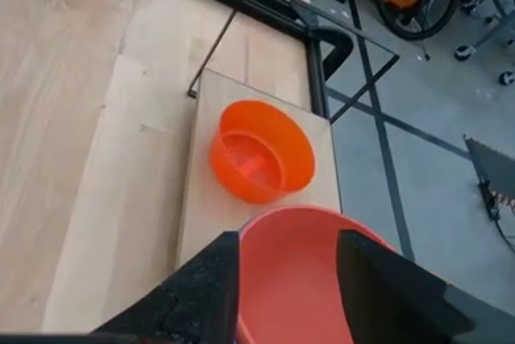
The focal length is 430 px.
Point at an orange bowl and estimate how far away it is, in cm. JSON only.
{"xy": [260, 150], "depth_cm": 49.9}
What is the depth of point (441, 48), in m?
3.401
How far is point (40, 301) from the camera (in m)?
0.353
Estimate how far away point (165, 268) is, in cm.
42.0
